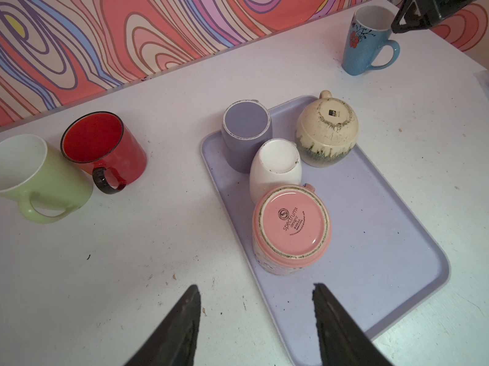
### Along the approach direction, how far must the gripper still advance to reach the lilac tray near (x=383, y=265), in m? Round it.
~0.16 metres

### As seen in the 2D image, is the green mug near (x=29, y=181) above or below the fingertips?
above

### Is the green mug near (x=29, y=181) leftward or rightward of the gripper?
left

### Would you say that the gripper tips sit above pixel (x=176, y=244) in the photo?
no

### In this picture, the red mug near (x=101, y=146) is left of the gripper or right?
left

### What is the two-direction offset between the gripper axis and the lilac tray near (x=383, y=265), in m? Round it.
0.19 metres right, 0.16 metres down

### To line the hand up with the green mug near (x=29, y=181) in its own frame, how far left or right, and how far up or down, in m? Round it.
0.28 metres left, 0.03 metres down

